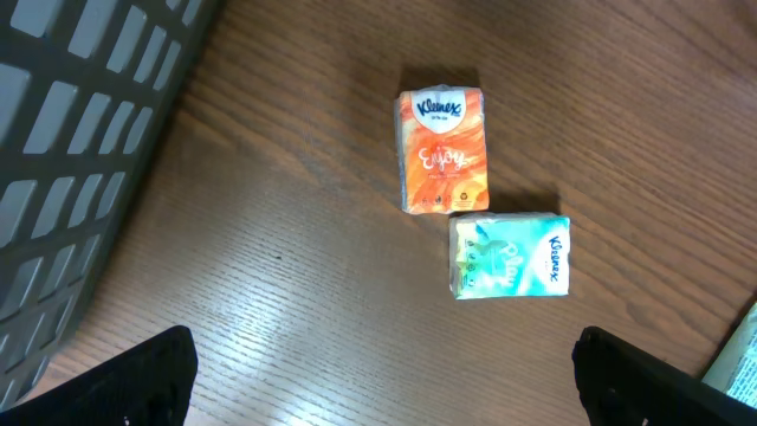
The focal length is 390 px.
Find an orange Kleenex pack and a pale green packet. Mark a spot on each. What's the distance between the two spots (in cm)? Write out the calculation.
Orange Kleenex pack: at (440, 110), depth ≈ 22.9 cm
Pale green packet: at (509, 247), depth ≈ 23.7 cm
Offset across the image ≈ 9.3 cm
Depth offset = 23.7 - 22.9 = 0.8 cm
Distance = sqrt(offset across the image^2 + depth offset^2) = sqrt(9.3^2 + 0.8^2) = 9.3 cm
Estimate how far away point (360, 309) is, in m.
0.266
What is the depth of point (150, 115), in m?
0.210
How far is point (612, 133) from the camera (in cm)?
26.9
